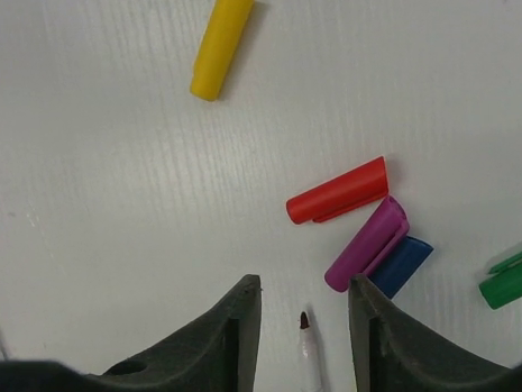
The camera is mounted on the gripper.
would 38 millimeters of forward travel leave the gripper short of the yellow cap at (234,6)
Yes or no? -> Yes
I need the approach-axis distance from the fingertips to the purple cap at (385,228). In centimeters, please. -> Approx. 2.4 centimeters.
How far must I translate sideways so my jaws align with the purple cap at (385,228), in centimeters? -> Close to 3.0 centimeters to the right.
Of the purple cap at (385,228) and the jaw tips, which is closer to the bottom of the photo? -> The jaw tips are closer to the bottom edge than the purple cap at (385,228).
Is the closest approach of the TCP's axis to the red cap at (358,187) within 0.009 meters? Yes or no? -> No
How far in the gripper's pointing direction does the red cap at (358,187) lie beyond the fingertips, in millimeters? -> About 36 millimeters along the axis.
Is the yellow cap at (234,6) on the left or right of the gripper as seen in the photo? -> Left, as far as I can tell.
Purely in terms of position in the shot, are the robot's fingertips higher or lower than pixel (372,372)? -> The robot's fingertips are higher in the shot.
